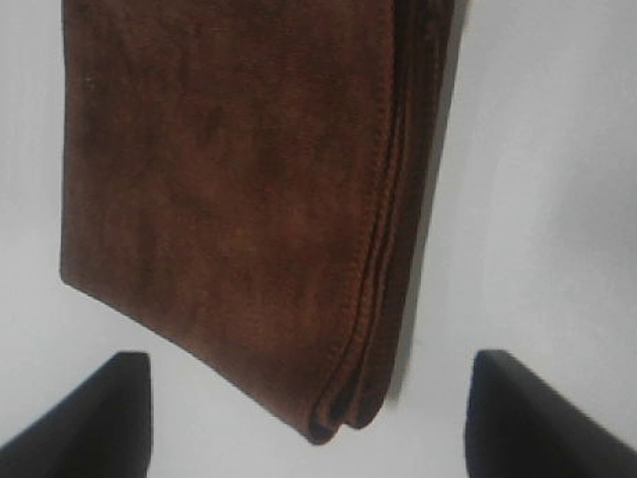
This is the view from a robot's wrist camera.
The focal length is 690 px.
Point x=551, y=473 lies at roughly 89 mm from the camera.
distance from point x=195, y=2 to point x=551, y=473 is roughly 215 mm
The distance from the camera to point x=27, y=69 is 357 mm.
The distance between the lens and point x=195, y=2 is 254 mm.
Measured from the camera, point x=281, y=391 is 253 mm away.
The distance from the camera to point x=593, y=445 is 89 mm.
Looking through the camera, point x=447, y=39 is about 213 mm away.
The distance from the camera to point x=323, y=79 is 230 mm.
